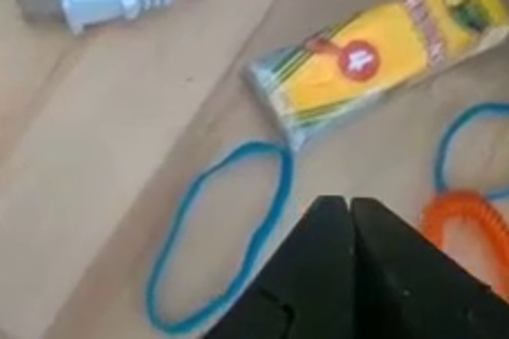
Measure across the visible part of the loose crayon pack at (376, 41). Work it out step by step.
Actual size ≈ 3.1 cm
Edge pixels: (360, 11), (400, 86)
Apparent size = √((400 - 360)² + (86 - 11)²) = 85 px
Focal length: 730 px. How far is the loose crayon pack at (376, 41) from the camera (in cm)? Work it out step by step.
Distance from the camera = focal length · actual size / apparent size = 730 · 3.1 / 85 = 26.6 cm
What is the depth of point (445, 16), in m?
0.267
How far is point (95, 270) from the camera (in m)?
0.254
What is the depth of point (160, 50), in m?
0.271
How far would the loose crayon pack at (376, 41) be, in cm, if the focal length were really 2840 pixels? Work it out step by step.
Distance from the camera = focal length · actual size / apparent size = 2840 · 3.1 / 85 = 103.6 cm
